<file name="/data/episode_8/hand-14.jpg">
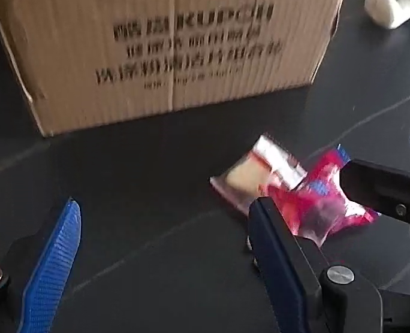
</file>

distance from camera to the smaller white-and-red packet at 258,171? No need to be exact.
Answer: Its depth is about 25 centimeters.
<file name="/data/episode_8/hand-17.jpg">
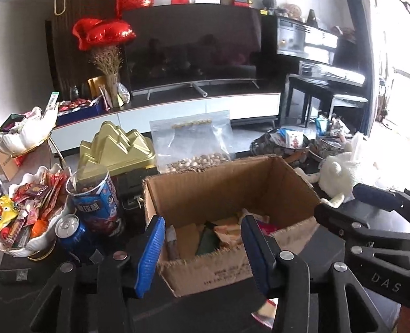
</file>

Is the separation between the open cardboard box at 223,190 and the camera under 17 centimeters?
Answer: nope
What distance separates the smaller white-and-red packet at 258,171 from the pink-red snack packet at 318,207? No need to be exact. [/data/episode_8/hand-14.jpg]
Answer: They're about 5 centimeters apart.
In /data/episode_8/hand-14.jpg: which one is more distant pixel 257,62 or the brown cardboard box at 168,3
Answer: It's pixel 257,62.
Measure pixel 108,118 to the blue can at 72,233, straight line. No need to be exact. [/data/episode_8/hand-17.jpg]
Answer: They're about 115 centimeters apart.
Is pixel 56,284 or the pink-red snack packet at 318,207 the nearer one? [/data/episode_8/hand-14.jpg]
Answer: Pixel 56,284 is the nearer one.
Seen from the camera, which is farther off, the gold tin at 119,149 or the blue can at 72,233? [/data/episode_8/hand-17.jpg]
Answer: Looks like the gold tin.
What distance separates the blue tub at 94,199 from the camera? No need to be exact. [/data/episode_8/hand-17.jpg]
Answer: The blue tub at 94,199 sits about 29 centimeters away.
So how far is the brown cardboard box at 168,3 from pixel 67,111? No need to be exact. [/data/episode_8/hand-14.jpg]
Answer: About 11 centimeters apart.
